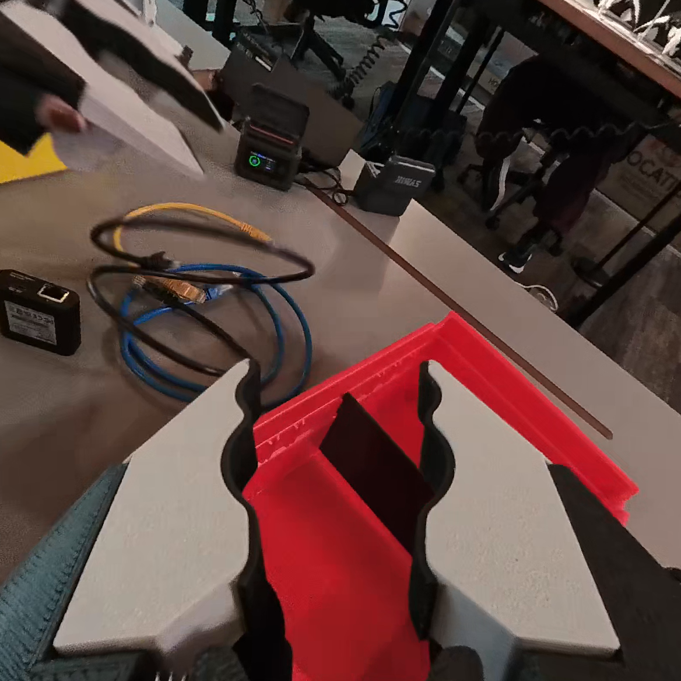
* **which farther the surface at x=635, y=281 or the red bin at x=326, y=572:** The surface at x=635, y=281
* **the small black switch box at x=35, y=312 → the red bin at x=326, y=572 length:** 27.8 centimeters
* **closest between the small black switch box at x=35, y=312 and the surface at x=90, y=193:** The small black switch box at x=35, y=312
